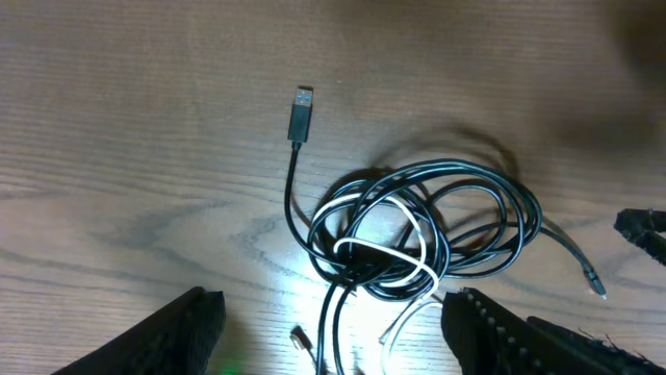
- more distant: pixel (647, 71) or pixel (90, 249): pixel (90, 249)
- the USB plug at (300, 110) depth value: 257 mm
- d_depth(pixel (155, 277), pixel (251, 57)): 42 mm
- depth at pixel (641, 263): 279 mm
